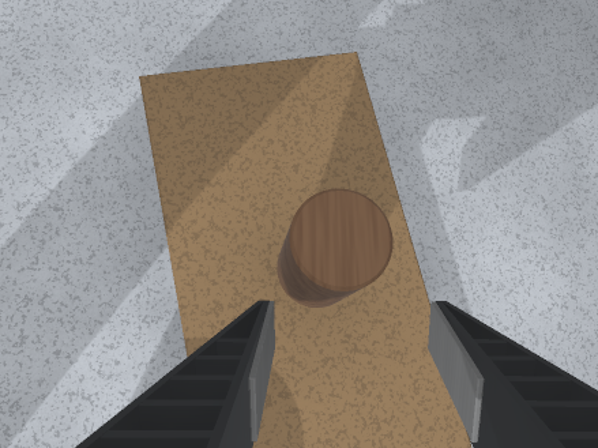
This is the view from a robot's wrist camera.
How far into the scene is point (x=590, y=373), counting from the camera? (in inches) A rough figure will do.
8 inches
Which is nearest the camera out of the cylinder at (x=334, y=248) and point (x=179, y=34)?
the cylinder at (x=334, y=248)
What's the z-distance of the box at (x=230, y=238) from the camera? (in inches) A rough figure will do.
7 inches
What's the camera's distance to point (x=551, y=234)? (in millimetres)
222 millimetres
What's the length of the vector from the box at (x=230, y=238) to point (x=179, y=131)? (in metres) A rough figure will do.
0.05 metres
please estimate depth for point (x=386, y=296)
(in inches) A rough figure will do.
7 inches
